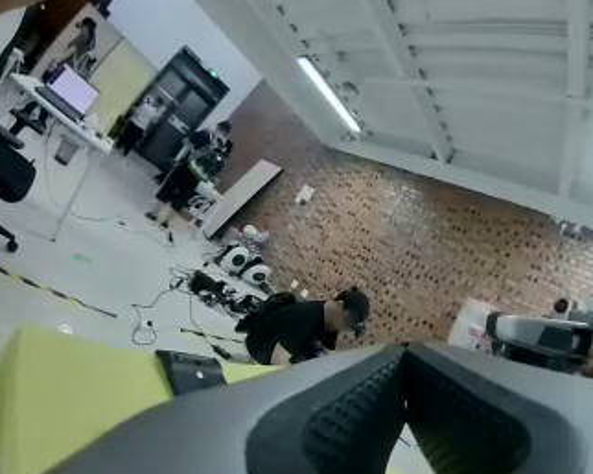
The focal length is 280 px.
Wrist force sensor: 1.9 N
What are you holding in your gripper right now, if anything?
Nothing that I can see.

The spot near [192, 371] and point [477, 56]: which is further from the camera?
point [477, 56]

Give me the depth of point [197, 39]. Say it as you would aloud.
six hundred seventy-three centimetres

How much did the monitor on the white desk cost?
I can't tell from the photo.

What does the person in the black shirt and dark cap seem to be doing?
Bending or crouching; the exact task is unclear.

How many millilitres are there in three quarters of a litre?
There are 750 millilitres in three quarters of a litre.

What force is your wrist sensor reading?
1.9 N.

